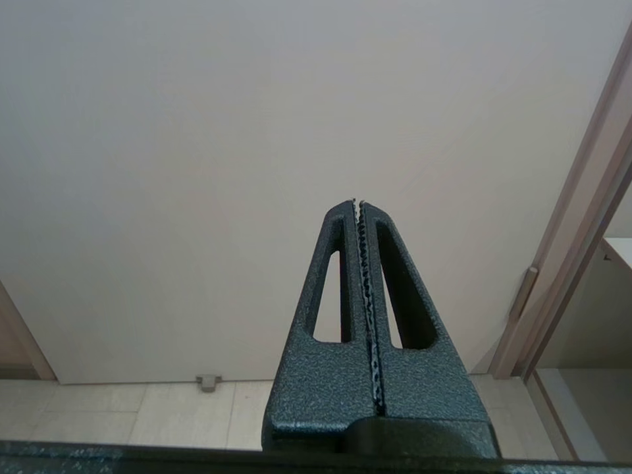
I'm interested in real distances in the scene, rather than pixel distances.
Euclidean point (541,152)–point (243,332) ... 57.8cm.
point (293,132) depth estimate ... 56.5cm.
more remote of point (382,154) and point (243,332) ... Point (243,332).
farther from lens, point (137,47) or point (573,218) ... Point (573,218).
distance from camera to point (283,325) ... 79.3cm.
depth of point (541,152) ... 58.5cm.
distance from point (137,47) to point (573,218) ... 64.0cm.
